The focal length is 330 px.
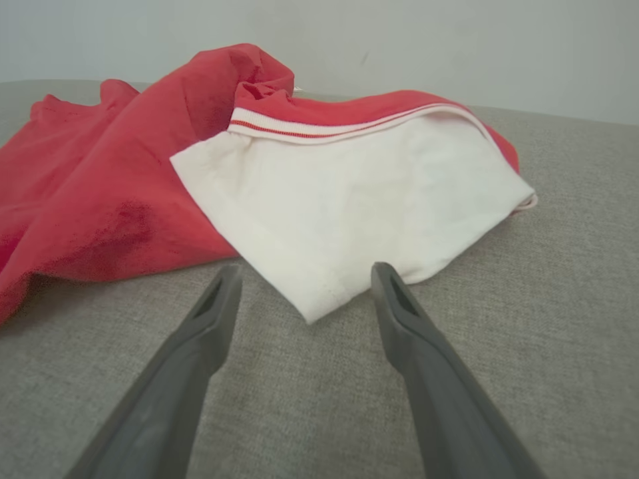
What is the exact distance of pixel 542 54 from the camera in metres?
0.41

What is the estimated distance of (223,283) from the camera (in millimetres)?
101

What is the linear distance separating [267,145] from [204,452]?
146 millimetres

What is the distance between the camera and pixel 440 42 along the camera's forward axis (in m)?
0.43

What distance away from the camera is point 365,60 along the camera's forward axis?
0.47 meters

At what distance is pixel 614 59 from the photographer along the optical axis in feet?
1.27

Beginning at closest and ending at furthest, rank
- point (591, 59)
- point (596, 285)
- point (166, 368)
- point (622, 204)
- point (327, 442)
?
point (166, 368) → point (327, 442) → point (596, 285) → point (622, 204) → point (591, 59)

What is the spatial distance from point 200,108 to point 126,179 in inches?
2.71

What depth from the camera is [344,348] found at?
0.397ft

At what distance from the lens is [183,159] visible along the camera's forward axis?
0.17 meters

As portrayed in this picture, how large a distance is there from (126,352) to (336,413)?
84 millimetres

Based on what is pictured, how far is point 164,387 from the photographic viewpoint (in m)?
0.07

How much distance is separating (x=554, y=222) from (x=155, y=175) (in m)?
0.20

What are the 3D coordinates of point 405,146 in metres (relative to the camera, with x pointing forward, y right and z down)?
(0.161, 0.042, -0.044)

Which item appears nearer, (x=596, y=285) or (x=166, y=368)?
(x=166, y=368)

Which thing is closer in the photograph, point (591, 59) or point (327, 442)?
point (327, 442)

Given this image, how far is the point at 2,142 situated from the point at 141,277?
0.20m

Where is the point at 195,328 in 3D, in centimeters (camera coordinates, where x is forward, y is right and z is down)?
(8.2, -3.2, 2.3)

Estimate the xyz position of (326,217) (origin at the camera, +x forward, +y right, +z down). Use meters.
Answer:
(0.148, 0.003, -0.010)

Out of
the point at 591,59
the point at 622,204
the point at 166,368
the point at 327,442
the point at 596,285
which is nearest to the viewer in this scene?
the point at 166,368

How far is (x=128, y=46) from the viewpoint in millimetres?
535

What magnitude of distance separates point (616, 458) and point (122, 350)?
6.79 inches

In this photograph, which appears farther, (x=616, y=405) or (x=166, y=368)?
(x=616, y=405)
